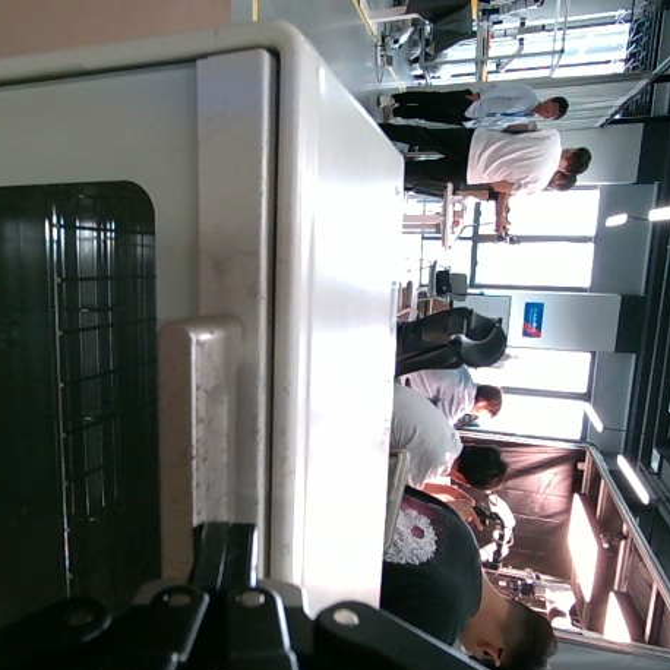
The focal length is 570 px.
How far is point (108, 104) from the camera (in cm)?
17.5
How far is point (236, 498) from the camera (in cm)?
17.3
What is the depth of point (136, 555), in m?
0.249
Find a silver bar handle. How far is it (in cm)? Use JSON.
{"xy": [201, 424], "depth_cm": 15.5}
